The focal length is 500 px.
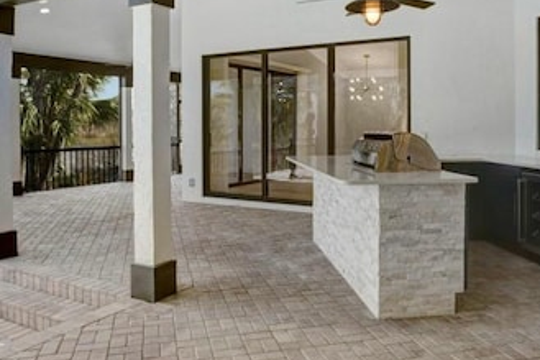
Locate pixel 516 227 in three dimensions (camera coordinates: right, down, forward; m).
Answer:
(2.36, 0.44, 4.87)

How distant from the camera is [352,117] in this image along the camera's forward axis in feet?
22.3

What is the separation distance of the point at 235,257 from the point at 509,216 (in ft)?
8.83

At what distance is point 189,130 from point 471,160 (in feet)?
14.0

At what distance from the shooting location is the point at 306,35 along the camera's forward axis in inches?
268

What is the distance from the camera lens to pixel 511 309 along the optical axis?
3549mm

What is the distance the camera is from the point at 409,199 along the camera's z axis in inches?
132

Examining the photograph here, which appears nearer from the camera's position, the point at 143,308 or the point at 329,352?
the point at 329,352

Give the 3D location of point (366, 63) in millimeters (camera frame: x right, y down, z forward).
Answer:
(1292, -1562, 6569)

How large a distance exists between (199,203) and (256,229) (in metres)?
2.02

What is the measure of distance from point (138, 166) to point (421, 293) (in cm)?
219

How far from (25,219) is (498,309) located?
19.2ft

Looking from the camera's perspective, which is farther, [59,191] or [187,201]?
[59,191]

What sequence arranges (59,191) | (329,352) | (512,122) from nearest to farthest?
(329,352) → (512,122) → (59,191)

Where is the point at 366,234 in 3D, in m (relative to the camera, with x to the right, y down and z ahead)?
(0.68, 0.37, 3.60)

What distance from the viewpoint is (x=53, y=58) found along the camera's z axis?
9.30 metres

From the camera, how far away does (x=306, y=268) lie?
454cm

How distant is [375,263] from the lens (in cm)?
343

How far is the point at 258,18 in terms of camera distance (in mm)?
7158

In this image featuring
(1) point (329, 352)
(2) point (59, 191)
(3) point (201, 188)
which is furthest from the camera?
(2) point (59, 191)

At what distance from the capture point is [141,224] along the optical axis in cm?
379

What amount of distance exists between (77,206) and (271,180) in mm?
3029
